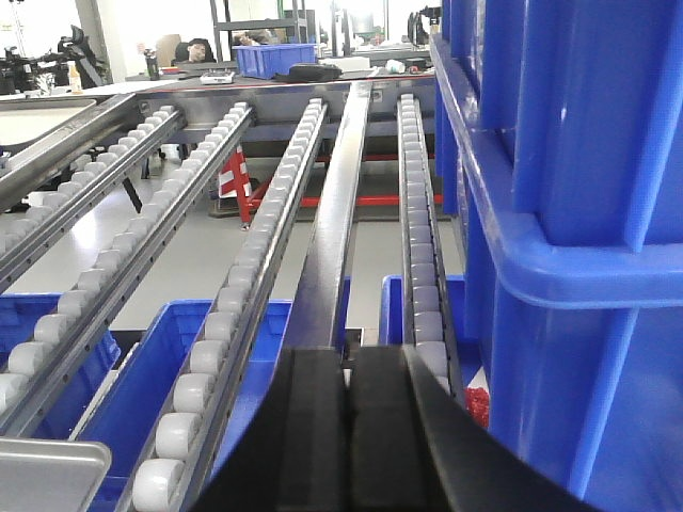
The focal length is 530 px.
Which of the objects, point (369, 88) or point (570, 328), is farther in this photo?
point (369, 88)

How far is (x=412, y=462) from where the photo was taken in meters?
0.081

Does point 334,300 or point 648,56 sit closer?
point 648,56

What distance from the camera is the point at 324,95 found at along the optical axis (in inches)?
44.28

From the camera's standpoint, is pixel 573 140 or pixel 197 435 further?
pixel 197 435

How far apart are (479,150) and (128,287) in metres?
0.442

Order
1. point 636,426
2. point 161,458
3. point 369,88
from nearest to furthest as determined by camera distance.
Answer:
1. point 636,426
2. point 161,458
3. point 369,88

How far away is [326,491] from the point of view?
72 millimetres

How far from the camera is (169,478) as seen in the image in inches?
13.10

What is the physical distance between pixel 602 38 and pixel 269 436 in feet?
0.525

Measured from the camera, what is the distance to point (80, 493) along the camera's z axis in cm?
32.0

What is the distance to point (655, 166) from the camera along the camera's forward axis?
17.3 cm

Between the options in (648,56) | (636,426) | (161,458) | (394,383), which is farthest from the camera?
(161,458)

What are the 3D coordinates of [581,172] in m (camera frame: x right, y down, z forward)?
(0.086, -0.024, 0.192)

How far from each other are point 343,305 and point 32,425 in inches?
10.26

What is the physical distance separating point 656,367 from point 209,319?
0.348 metres

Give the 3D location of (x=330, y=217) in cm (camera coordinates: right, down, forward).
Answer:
(-1.2, -2.4, 57.6)

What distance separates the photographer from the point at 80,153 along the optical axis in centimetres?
94.9

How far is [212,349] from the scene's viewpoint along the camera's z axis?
1.392ft

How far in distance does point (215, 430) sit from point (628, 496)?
26.3 cm

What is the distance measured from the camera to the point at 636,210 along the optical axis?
0.180 metres

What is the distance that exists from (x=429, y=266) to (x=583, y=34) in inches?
14.60

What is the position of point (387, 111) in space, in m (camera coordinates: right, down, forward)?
(0.099, -0.271, 1.123)
